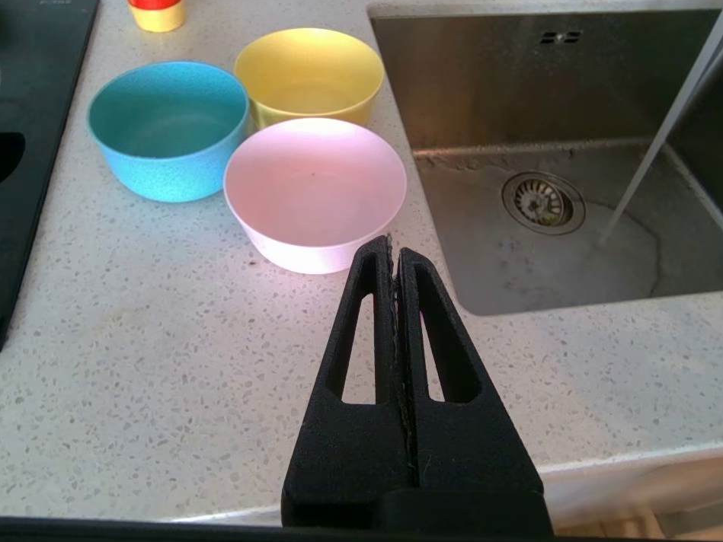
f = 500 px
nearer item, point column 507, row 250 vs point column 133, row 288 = point column 133, row 288
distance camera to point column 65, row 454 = 26.1 centimeters
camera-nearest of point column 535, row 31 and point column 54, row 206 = point column 54, row 206
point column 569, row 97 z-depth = 72.4 centimeters
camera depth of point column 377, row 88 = 39.1 centimeters
